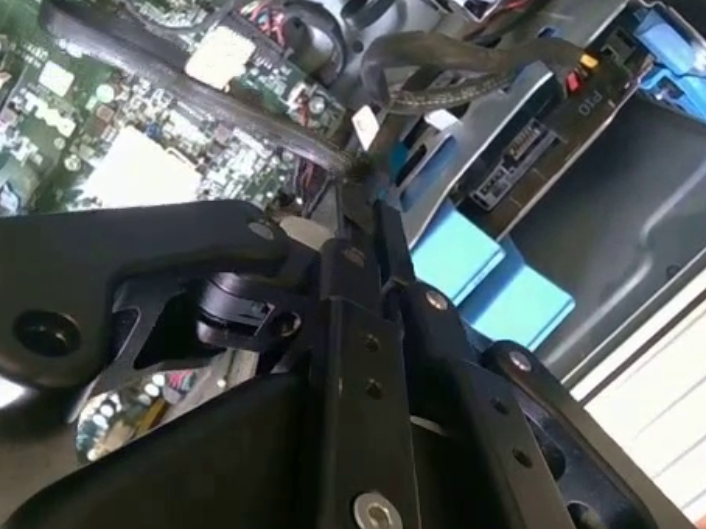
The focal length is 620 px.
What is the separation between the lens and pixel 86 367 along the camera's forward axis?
68 millimetres

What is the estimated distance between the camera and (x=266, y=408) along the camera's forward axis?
3.20 inches

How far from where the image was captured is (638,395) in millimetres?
402

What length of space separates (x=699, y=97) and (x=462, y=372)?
14.5cm

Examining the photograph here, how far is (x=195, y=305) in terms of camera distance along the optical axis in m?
0.103

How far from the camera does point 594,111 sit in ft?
0.538

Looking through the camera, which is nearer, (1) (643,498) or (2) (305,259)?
(1) (643,498)

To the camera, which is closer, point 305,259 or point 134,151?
point 305,259

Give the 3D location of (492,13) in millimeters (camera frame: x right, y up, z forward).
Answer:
(48, 87, 211)

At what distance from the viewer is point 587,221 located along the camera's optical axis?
242 millimetres

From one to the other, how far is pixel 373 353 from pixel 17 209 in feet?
0.943

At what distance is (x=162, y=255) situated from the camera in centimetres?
9.0

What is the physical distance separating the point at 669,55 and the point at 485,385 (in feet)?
0.375

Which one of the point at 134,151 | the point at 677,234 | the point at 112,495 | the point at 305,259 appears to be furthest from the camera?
the point at 134,151

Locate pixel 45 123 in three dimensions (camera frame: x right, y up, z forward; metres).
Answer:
(-0.152, 0.070, 0.297)

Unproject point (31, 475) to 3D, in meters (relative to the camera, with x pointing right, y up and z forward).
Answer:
(-0.034, -0.022, 0.064)

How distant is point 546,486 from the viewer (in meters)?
0.078

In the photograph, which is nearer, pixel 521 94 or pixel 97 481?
pixel 97 481

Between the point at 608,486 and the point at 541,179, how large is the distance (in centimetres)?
10.6

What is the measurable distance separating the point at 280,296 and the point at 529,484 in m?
0.050

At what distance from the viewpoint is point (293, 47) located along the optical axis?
0.287 meters

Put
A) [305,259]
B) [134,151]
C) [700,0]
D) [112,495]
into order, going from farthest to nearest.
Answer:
[134,151], [700,0], [305,259], [112,495]

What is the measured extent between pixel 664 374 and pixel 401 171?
0.260 m
